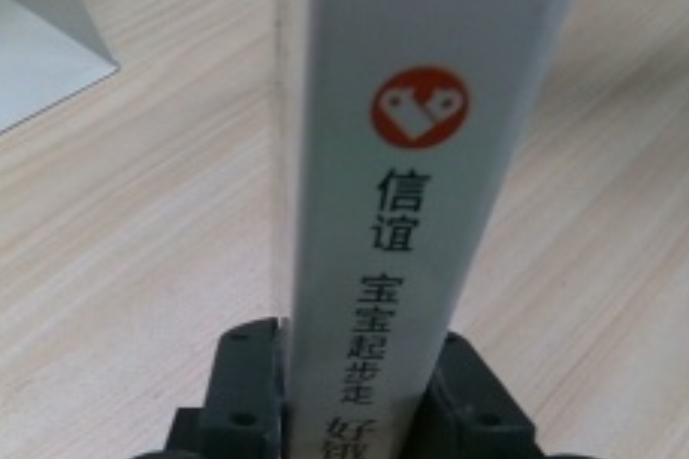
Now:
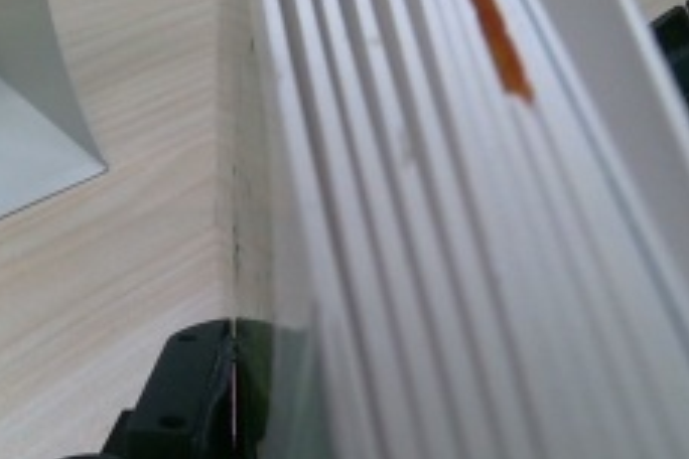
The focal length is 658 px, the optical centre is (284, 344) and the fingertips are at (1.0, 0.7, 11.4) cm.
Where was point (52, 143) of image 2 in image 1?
[66, 51]
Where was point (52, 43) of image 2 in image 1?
out of view
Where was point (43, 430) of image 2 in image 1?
[84, 285]
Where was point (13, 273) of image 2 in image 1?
[44, 163]
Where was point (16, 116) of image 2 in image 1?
[29, 31]
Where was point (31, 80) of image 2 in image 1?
out of view
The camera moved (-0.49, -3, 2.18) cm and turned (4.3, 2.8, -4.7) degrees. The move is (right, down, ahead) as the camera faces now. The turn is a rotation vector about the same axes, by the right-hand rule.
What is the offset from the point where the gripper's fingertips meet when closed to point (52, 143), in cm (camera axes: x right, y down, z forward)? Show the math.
Same point in image 1: (66, 51)
Lens distortion: small
Without the rotation = (66, 51) rotated by (-4.3, -2.8, 4.7) degrees = (60, 86)
Shift in y = 86 - 143 = -57 px
Pixels from centre = 86 - 344 = -258 px
Depth = (focal length × move down - pixels from centre × move ahead) / shift = (658 × (-3) - (-258) × 2.18) / (-57) = (-1974 - (-562.44)) / (-57) = -1411.56 / (-57) = 24.8 cm
Right of the camera = (x - centre x) × depth / focal length = (52 - 284) × 24.8 / 658 = -8.7 cm
Down from the camera = (y - centre y) × depth / focal length = (143 - 344) × 24.8 / 658 = -7.6 cm
From the fingertips = (right, down, depth) - fingertips = (-8.7, -7.6, 24.8) - (1.0, 0.7, 11.4) = (-9.7, -8.3, 13.4) cm
If I closed now, would that point be between the fingertips? no
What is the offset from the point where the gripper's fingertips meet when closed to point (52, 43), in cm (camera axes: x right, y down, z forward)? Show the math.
Same point in image 1: out of view, so can't triangulate
Estimated depth ≈ 22.2 cm
Right of the camera ≈ -7.9 cm
Down from the camera ≈ -10.3 cm
From the fingertips = (right, down, depth) - fingertips = (-7.9, -10.3, 22.2) - (1.0, 0.7, 11.4) = (-8.9, -11.0, 10.8) cm
If I closed now, would that point be between the fingertips? no
